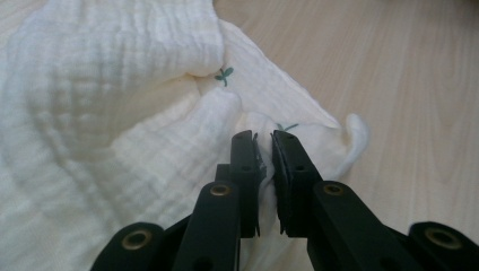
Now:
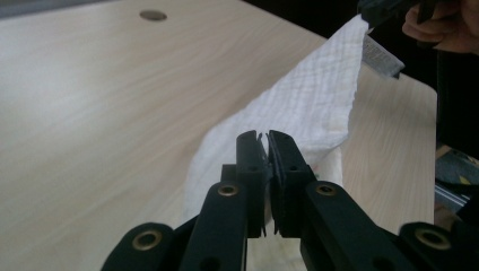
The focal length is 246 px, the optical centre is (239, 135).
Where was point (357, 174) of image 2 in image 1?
[422, 126]
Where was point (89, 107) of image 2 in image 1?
out of view
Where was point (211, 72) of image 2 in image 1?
out of view
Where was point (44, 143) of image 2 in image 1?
out of view
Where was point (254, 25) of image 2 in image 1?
out of view
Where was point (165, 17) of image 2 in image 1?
out of view
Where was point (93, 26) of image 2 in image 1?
out of view
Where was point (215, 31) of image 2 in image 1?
out of view
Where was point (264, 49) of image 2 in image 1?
out of view
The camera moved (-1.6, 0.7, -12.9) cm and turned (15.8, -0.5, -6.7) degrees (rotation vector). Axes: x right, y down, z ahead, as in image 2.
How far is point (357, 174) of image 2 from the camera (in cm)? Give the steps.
In image 1: (422, 126)
Lens distortion: small
With the camera's turn undone = (422, 126) rotated by (-15.8, 0.5, 6.7) degrees = (429, 218)
Disparity in x = 429 - 357 = 72 px
Pixels from centre = 429 - 239 = 190 px
Depth = (focal length * move right - pixels from centre * move ahead) / disparity = (246 * (-1.6) - 190 * (-12.9)) / 72 = (-393.6 - (-2451)) / 72 = 2057.4 / 72 = 28.6 cm
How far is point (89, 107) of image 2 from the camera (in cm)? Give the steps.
In image 1: out of view, so can't triangulate
Estimated depth: about 27.1 cm
